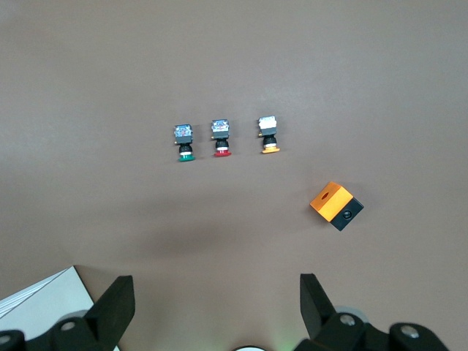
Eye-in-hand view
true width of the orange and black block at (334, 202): 8.9 centimeters
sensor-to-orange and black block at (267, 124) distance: 60.7 centimeters
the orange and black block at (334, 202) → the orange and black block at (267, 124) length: 21.5 centimeters
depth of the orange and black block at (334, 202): 57.8 centimeters
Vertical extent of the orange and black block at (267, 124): 2.7 centimeters
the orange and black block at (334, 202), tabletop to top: 7.5 centimeters
